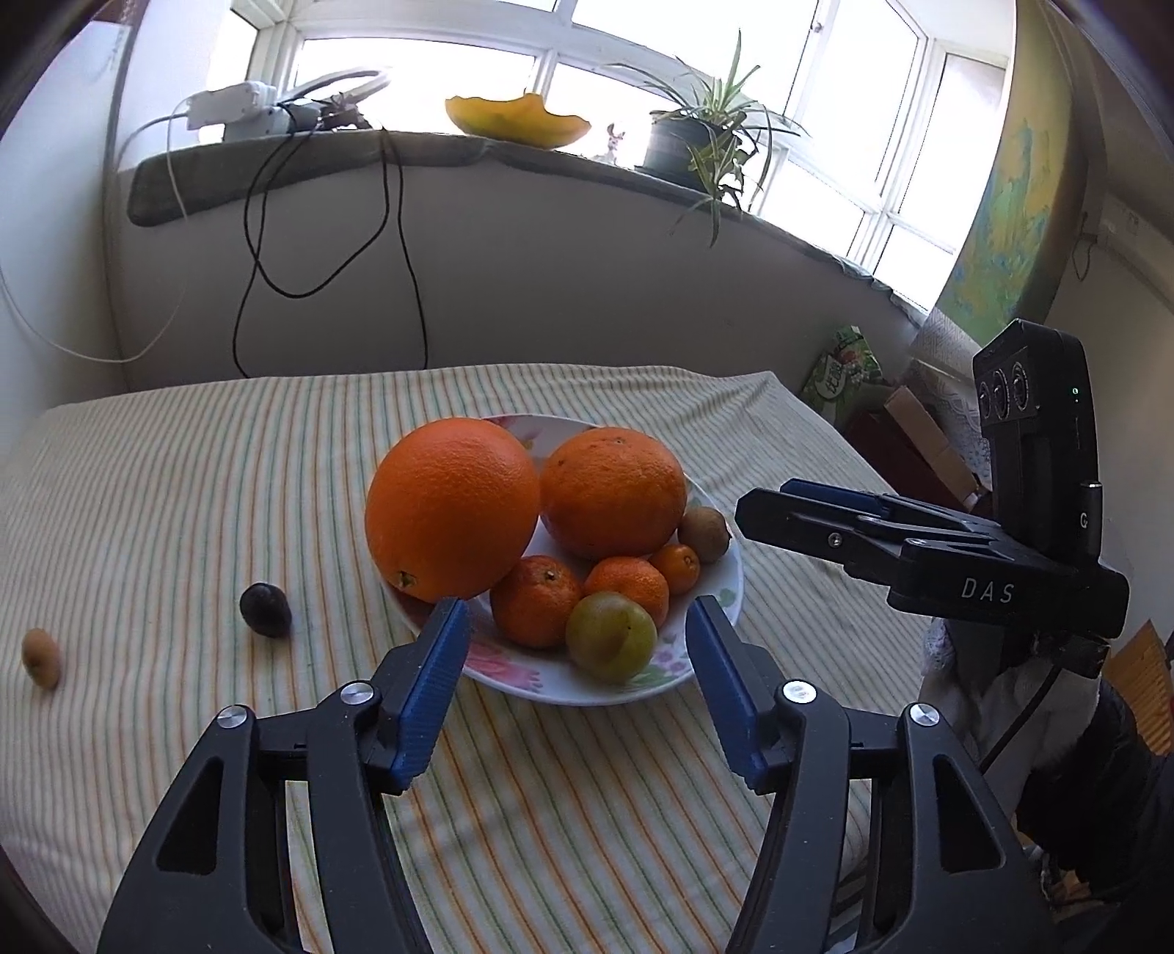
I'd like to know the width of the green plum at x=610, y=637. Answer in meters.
Maybe 0.033 meters.
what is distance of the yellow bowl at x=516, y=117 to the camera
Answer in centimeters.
Somewhere near 36.4 centimeters.
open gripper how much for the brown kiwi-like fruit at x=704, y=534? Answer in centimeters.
Around 2.7 centimeters, I'd say.
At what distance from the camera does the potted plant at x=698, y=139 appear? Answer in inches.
It's about 16.9 inches away.
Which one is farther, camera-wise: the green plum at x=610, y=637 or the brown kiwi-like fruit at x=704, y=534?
The brown kiwi-like fruit is deeper.
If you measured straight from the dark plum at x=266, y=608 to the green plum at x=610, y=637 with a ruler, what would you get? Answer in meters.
0.139 meters
